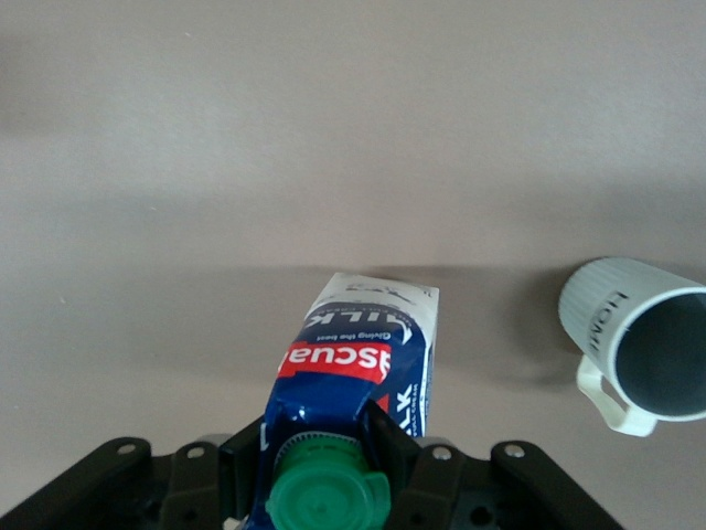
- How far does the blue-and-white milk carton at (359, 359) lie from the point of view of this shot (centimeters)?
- ~14.7cm.
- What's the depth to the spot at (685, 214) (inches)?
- ~12.3in.
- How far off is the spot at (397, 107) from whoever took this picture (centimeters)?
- ~31.9cm.
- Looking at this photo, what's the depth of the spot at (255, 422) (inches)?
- ~5.4in.
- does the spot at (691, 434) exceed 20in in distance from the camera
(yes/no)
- No.
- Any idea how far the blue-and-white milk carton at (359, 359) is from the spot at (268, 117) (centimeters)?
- ~24.6cm.
